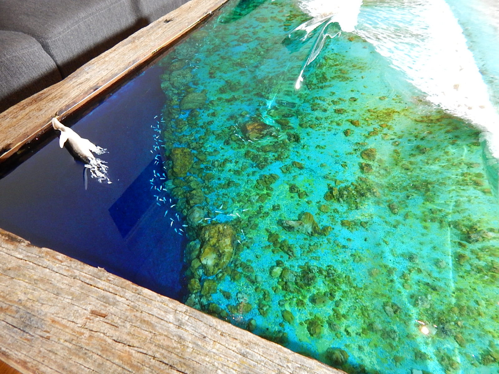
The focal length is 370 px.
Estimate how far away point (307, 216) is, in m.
0.327
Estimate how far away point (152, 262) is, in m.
0.298
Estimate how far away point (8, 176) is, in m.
0.335
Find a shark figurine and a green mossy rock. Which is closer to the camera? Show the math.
Shark figurine: pixel (83, 151), depth ≈ 34.9 cm
Green mossy rock: pixel (216, 247), depth ≈ 30.8 cm
Comparison: 30.8 < 34.9
Closer: green mossy rock
